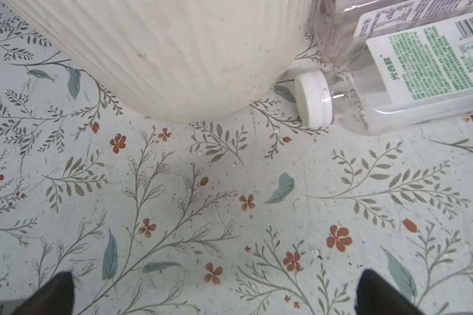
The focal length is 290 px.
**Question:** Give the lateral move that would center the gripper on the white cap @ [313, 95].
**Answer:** Roughly 70 mm right for the white cap @ [313, 95].

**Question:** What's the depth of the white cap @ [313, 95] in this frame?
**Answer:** Around 200 mm.

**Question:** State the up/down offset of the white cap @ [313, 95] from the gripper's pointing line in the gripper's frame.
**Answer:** Shift 14 mm up to line up.

